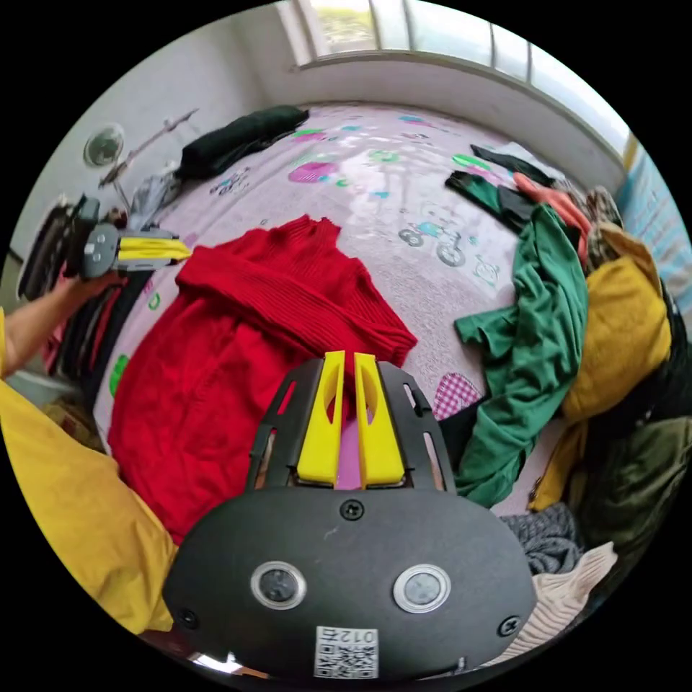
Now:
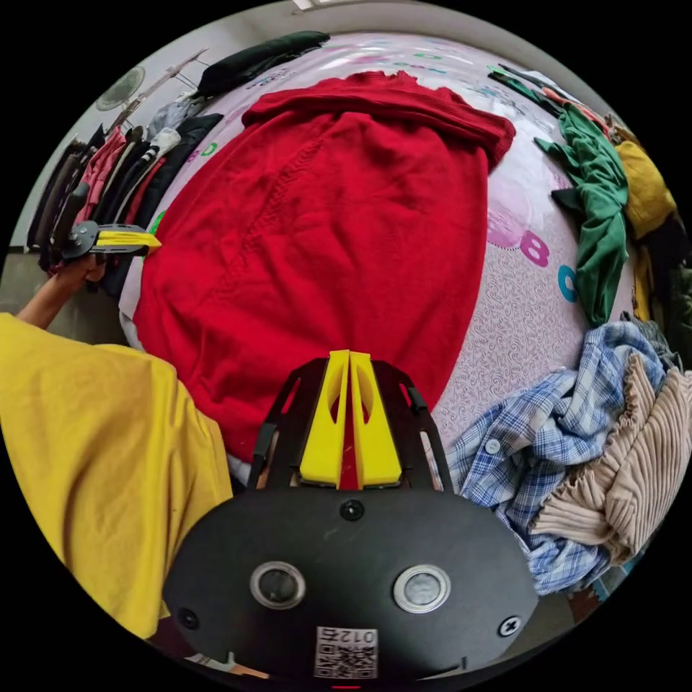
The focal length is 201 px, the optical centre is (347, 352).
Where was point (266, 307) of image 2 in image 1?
[193, 502]
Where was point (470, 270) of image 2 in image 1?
hidden
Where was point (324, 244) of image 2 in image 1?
[219, 479]
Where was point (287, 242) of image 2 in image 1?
[199, 468]
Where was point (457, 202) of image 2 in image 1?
hidden
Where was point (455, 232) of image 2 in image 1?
hidden
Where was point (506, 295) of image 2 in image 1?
hidden
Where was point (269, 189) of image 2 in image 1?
[187, 412]
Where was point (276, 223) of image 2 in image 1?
[192, 448]
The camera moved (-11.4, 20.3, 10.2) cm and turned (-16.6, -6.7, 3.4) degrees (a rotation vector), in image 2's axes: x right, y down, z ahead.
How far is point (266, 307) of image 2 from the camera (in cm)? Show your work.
Match in image 1: (193, 502)
Lens distortion: too large to triangulate
Estimated depth: about 16.8 cm
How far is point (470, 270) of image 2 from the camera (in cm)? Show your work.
Match in image 1: hidden, so can't triangulate
Estimated depth: about 14.1 cm
